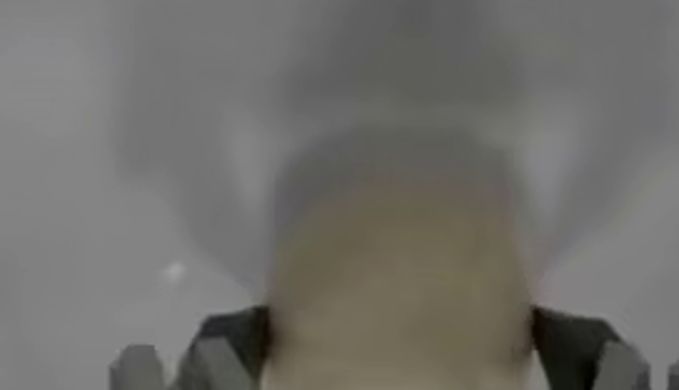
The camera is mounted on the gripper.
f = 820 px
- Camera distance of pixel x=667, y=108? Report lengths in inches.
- About 9.7 inches.
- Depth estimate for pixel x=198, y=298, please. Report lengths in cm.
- About 26.9 centimeters.
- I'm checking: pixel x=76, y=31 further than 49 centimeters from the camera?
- No.
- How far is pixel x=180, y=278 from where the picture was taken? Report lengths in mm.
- About 268 millimeters.
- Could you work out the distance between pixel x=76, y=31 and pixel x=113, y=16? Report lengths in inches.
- About 0.4 inches.
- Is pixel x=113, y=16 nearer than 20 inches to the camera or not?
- Yes.
